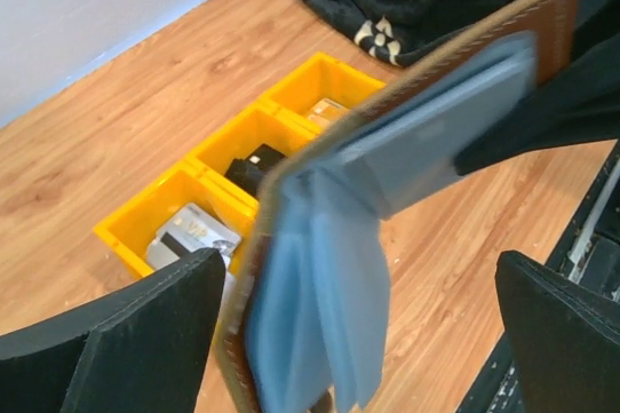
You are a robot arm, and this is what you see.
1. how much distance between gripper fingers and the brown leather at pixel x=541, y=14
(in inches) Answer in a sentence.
It measures 3.2 inches.
